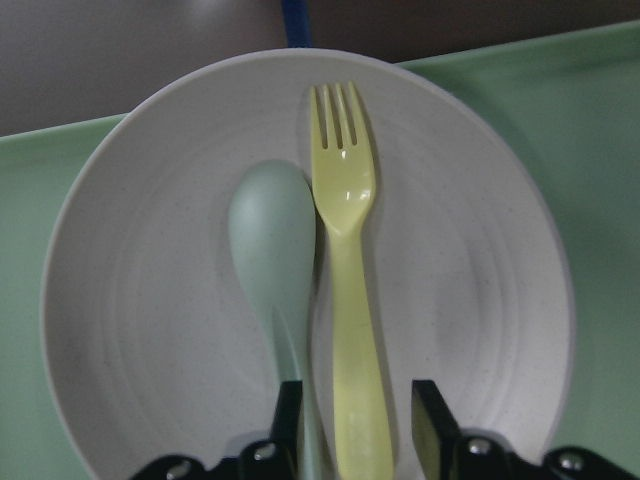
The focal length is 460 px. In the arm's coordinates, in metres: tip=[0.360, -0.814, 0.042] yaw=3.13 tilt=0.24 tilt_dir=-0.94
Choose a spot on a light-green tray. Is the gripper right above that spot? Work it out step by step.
Light-green tray: pixel (561, 95)
Where the gripper would land: (361, 393)
Offset right in the image ≈ 0.083 m
Offset up in the image ≈ 0.115 m
Image right, in the arm's axes = (cos(yaw), sin(yaw)) = (cos(3.13), sin(3.13)) = (-1.000, 0.012)
Image up, in the arm's axes = (-sin(yaw), cos(yaw)) = (-0.012, -1.000)
Move = offset right * image right + offset up * image up = 0.083 * (-1.000, 0.012) + 0.115 * (-0.012, -1.000) = (-0.084, -0.114) m
New position = tip + move = (0.360, -0.814) + (-0.084, -0.114) = (0.276, -0.928) m
Distance to move = sqrt((-0.084)^2 + (-0.114)^2) = 0.142 m
Lined up (within 0.02 m)? 0.142 >= 0.02, so no
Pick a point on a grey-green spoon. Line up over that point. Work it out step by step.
Grey-green spoon: pixel (272, 212)
Where the gripper would land: (361, 393)
Offset right in the image ≈ -0.032 m
Offset up in the image ≈ 0.072 m
Image right, in the arm's axes = (cos(yaw), sin(yaw)) = (cos(3.13), sin(3.13)) = (-1.000, 0.012)
Image up, in the arm's axes = (-sin(yaw), cos(yaw)) = (-0.012, -1.000)
Move = offset right * image right + offset up * image up = -0.032 * (-1.000, 0.012) + 0.072 * (-0.012, -1.000) = (0.031, -0.072) m
New position = tip + move = (0.360, -0.814) + (0.031, -0.072) = (0.391, -0.886) m
Distance to move = sqrt(0.031^2 + (-0.072)^2) = 0.078 m
Lined up before the move (within 0.02 m)? 0.078 >= 0.02, so no
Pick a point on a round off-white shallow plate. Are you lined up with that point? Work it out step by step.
Round off-white shallow plate: pixel (161, 367)
Where the gripper would land: (361, 393)
Offset right in the image ≈ -0.087 m
Offset up in the image ≈ 0.008 m
Image right, in the arm's axes = (cos(yaw), sin(yaw)) = (cos(3.13), sin(3.13)) = (-1.000, 0.012)
Image up, in the arm's axes = (-sin(yaw), cos(yaw)) = (-0.012, -1.000)
Move = offset right * image right + offset up * image up = -0.087 * (-1.000, 0.012) + 0.008 * (-0.012, -1.000) = (0.087, -0.009) m
New position = tip + move = (0.360, -0.814) + (0.087, -0.009) = (0.447, -0.823) m
Distance to move = sqrt(0.087^2 + (-0.009)^2) = 0.087 m
Lined up (within 0.02 m)? 0.087 >= 0.02, so no
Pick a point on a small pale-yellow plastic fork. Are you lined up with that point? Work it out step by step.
Small pale-yellow plastic fork: pixel (343, 174)
Where the gripper would land: (361, 393)
Offset right in the image ≈ -0.004 m
Offset up in the image ≈ 0.086 m
Image right, in the arm's axes = (cos(yaw), sin(yaw)) = (cos(3.13), sin(3.13)) = (-1.000, 0.012)
Image up, in the arm's axes = (-sin(yaw), cos(yaw)) = (-0.012, -1.000)
Move = offset right * image right + offset up * image up = -0.004 * (-1.000, 0.012) + 0.086 * (-0.012, -1.000) = (0.003, -0.086) m
New position = tip + move = (0.360, -0.814) + (0.003, -0.086) = (0.363, -0.900) m
Distance to move = sqrt(0.003^2 + (-0.086)^2) = 0.086 m
Lined up (within 0.02 m)? 0.086 >= 0.02, so no
